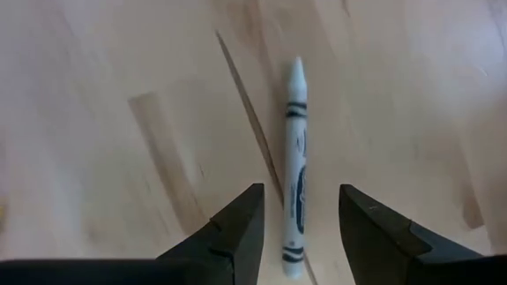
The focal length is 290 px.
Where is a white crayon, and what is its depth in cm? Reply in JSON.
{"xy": [295, 171], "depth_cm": 11.9}
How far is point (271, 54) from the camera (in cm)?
12.0
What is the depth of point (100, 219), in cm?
11.7
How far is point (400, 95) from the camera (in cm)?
12.7
